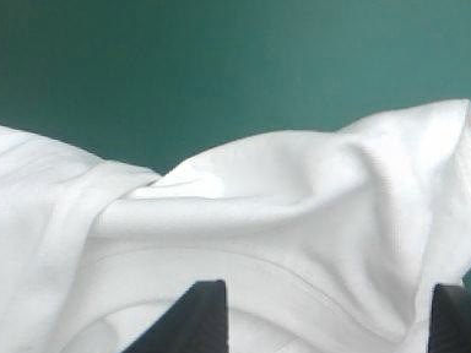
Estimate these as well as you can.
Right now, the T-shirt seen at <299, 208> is 3.5 inches from the gripper tips.
